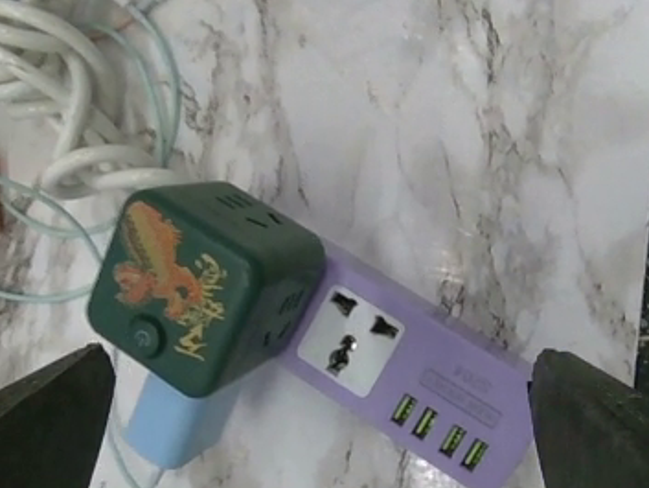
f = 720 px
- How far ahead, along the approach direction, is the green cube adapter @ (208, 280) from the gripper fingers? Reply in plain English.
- About 2.6 inches along the axis.
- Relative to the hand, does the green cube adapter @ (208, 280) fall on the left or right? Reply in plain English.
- I'm going with left.
